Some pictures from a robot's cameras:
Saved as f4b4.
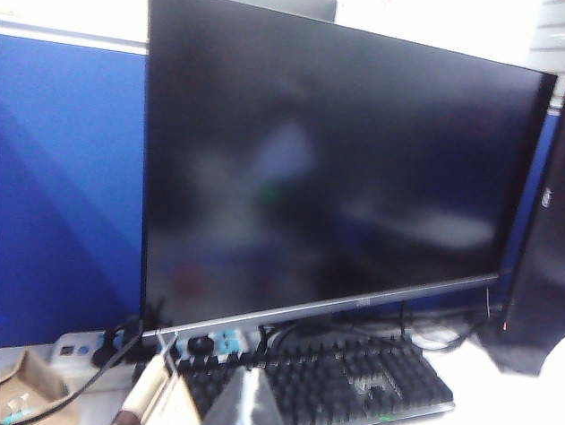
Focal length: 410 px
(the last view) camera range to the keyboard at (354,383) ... 570 millimetres
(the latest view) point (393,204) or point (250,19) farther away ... point (393,204)
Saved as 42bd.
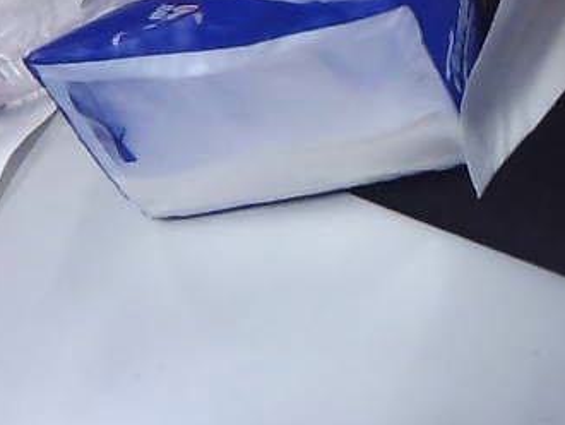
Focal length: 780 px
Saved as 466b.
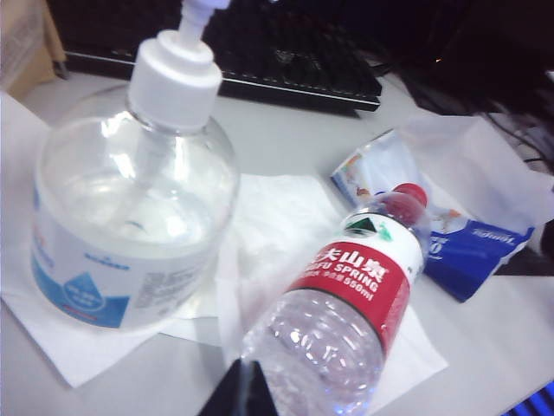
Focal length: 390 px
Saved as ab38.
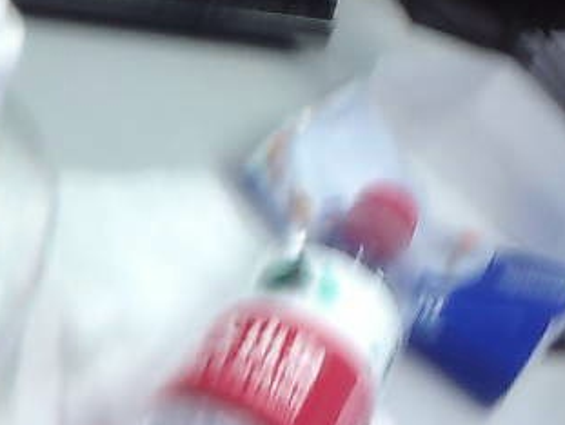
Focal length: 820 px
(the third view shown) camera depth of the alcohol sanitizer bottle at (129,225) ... 147 millimetres
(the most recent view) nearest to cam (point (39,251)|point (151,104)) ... point (39,251)
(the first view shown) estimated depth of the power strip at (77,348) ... 592 millimetres
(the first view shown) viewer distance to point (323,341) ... 644 millimetres
